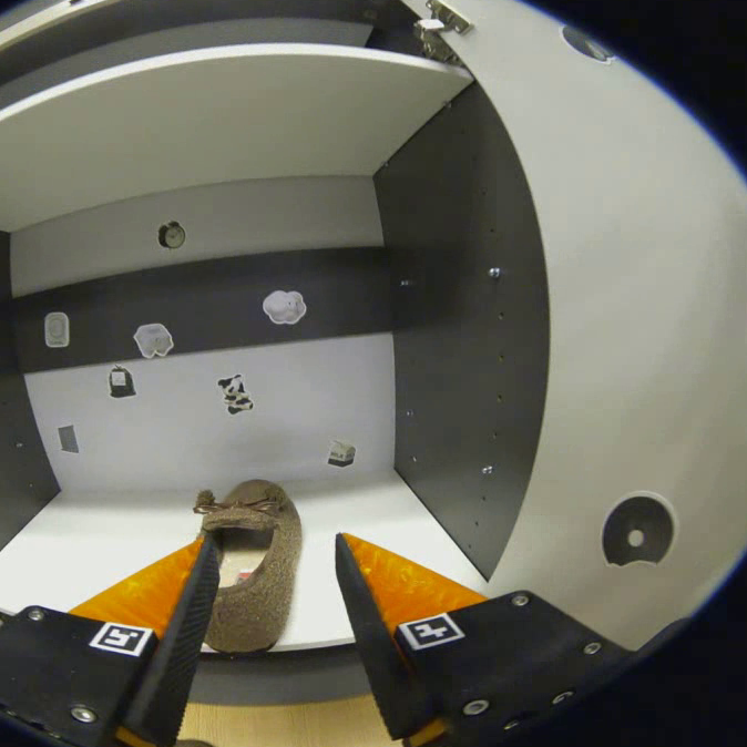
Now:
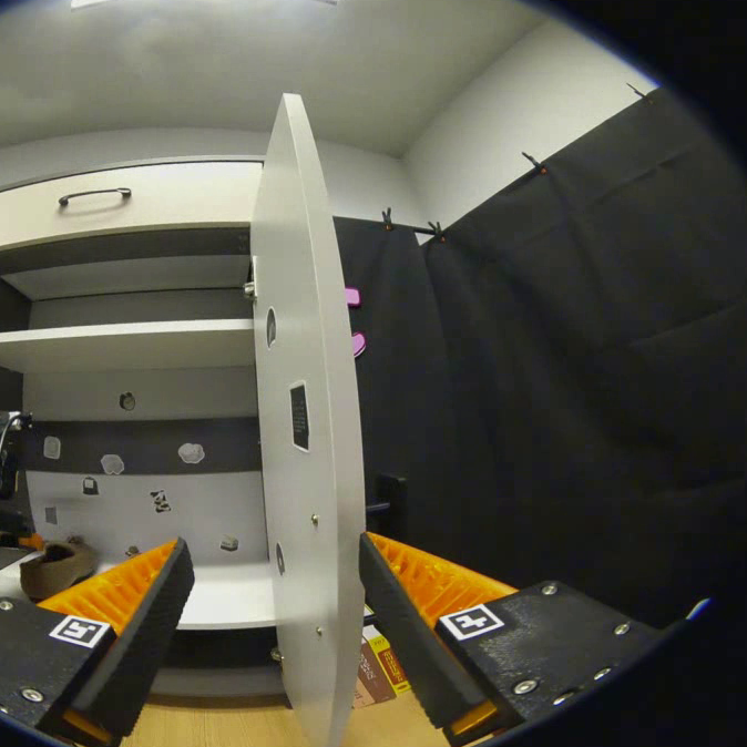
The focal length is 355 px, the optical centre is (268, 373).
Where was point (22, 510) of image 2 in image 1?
[27, 438]
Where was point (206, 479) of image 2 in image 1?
[307, 350]
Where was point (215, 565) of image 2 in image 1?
[318, 492]
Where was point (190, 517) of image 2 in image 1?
[281, 415]
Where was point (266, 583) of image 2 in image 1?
[415, 519]
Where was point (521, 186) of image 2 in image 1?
out of view
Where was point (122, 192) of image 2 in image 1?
out of view
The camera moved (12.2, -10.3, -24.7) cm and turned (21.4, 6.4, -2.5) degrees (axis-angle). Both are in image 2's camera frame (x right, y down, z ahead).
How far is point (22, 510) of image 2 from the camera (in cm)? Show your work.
Match in image 1: (27, 438)
Lens distortion: too large to triangulate
Depth by eye: about 54.5 cm
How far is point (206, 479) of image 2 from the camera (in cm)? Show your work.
Match in image 1: (307, 350)
Lens distortion: too large to triangulate
Depth by eye: about 66.1 cm
